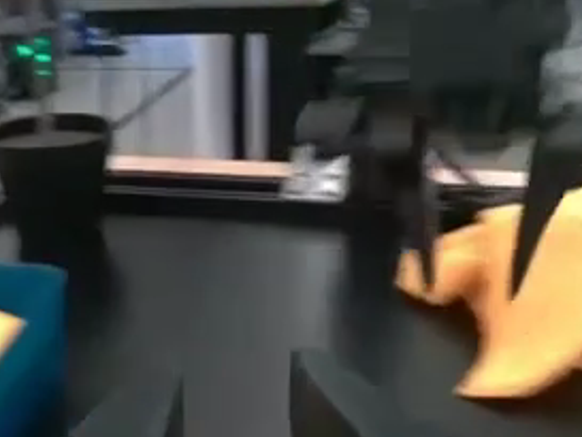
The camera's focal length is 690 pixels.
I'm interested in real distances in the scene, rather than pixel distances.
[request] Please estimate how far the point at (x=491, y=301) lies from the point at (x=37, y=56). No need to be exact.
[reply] Roughly 4560 millimeters in a straight line.
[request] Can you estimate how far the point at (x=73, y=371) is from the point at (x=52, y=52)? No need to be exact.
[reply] About 4528 millimeters apart.
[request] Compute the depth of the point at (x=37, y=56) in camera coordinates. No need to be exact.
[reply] About 4490 millimeters from the camera.
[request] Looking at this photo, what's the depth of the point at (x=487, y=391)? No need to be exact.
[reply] Roughly 412 millimeters.
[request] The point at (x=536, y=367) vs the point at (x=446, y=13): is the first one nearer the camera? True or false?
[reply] False
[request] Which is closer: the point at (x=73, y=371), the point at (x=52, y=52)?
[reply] The point at (x=73, y=371) is nearer.
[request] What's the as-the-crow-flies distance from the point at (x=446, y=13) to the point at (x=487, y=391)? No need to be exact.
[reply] Best guess: 212 millimeters.
